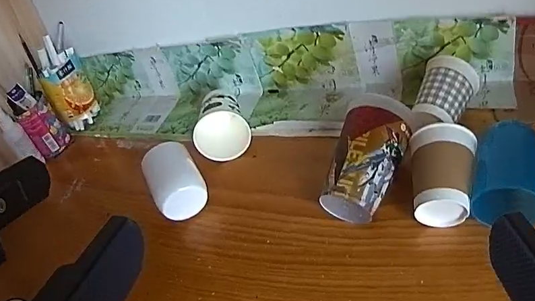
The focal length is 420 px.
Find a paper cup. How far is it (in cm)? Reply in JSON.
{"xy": [445, 148], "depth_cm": 38.3}
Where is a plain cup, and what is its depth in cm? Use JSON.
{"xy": [175, 181], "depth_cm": 44.5}
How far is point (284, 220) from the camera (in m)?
0.44
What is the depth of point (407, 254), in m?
0.37
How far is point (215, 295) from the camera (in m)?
0.37
